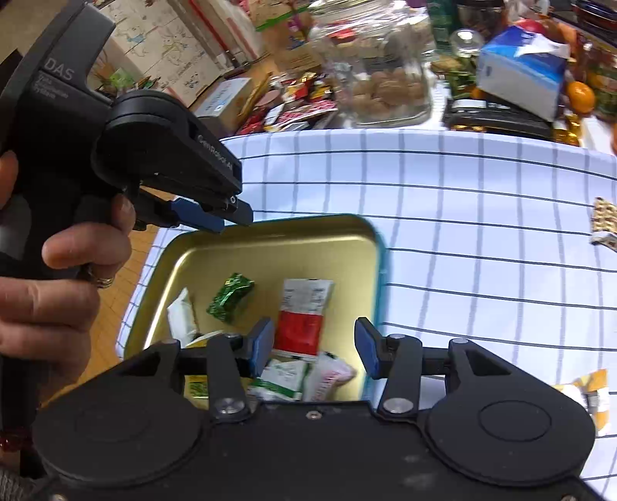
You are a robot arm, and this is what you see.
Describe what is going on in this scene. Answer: A hand holds a black gripper device over a table covered with a white cloth with dark grid lines. Beneath it, a shallow gold-coloured tray holds several small wrapped items, and more packets lie on the cloth. Jars, packages and other food items crowd the back of the table.
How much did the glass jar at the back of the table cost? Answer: Can't tell from the photo.
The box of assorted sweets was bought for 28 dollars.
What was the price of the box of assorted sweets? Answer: The box of assorted sweets cost 28 dollars.
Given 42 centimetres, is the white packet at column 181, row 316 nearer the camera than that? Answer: yes
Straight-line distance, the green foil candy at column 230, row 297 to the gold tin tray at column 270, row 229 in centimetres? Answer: 8.6 centimetres
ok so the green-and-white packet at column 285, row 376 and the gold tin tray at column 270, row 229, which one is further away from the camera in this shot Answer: the gold tin tray
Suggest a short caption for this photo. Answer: Handheld gripper above a tray of small packets
